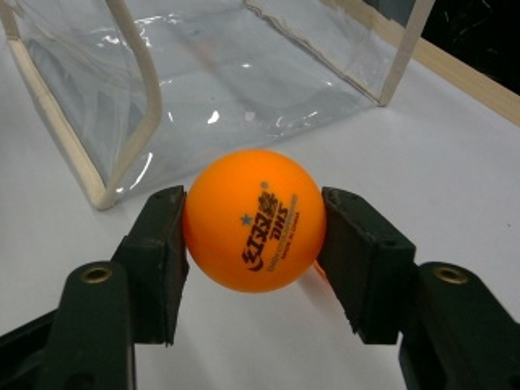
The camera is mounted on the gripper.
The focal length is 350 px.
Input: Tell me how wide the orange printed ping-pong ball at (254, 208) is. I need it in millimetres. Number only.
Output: 31
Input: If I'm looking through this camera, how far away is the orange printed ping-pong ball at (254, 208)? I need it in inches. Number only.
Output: 2.6
